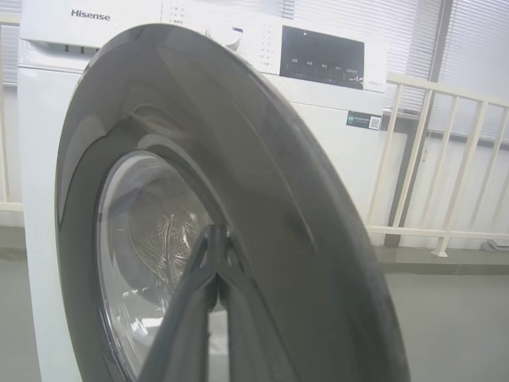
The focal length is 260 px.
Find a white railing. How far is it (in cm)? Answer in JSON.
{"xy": [405, 81], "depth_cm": 132.2}
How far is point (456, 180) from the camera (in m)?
1.54
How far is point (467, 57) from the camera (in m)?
1.40
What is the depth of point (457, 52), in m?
1.39
